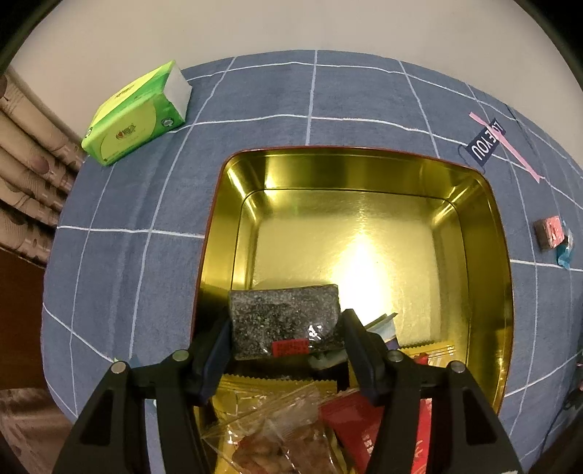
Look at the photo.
1. Please tell me whether the point at (166,145) or the point at (305,193) is farther from the camera. Answer in a sentence.
The point at (166,145) is farther.
2. In terms of depth, which comes first from the camera: the point at (301,127) or the point at (384,188)? Answer in a sentence.
I'd say the point at (384,188).
3. I'm checking: the point at (360,136) further than 9 centimetres from the camera? Write 1 for yes and 0 for no.
1
4. What's the depth of the point at (198,210) in this frame? Answer in a sentence.
It's roughly 17.1 centimetres from the lens.
5. Range to the point at (298,132)? Tell me briefly.
Approximately 18.2 centimetres.
